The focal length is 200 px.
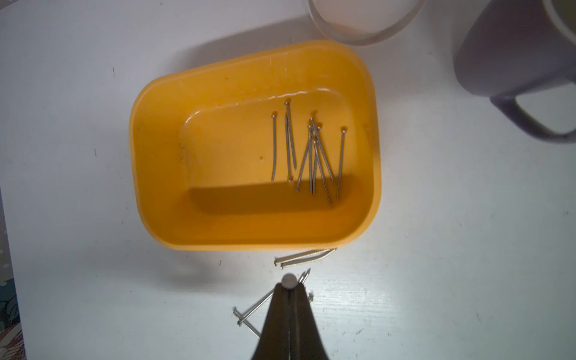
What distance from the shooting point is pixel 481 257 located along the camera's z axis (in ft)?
0.67

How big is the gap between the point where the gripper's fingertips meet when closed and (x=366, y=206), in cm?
11.0

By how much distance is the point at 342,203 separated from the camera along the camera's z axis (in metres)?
0.23

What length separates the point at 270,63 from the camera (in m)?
0.19

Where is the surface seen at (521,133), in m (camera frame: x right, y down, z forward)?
(0.223, -0.040, 0.193)

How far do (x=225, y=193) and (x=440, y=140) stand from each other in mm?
250

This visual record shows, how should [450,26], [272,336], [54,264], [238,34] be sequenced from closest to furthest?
[272,336]
[450,26]
[238,34]
[54,264]

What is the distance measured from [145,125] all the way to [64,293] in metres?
0.34

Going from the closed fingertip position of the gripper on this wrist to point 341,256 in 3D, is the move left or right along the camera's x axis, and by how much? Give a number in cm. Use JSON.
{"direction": "right", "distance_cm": 6.2}

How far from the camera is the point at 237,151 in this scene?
0.833 feet

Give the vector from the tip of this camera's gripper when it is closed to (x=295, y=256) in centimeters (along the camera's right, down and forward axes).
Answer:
(0.9, 3.9, 15.1)

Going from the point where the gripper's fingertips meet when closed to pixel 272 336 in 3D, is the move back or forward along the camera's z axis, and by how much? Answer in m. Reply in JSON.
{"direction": "back", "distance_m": 0.031}

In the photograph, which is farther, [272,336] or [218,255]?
[218,255]

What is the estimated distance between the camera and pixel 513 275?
200 millimetres

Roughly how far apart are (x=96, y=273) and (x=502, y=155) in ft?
1.81

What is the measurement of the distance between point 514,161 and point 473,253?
9.2 cm

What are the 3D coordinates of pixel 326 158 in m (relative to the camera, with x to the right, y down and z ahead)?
(0.044, -0.021, 0.231)

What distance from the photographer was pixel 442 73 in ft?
0.67

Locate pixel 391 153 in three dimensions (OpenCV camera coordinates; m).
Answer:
(0.111, -0.025, 0.218)

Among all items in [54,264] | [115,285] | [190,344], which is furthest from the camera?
[54,264]

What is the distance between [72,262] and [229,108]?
0.36m

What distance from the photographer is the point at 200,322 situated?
0.28m

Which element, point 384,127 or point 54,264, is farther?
point 54,264

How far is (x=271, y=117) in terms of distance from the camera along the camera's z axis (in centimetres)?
24.2

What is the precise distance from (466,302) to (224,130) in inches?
12.69

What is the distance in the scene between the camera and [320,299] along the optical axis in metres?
0.24

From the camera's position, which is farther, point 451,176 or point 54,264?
point 54,264
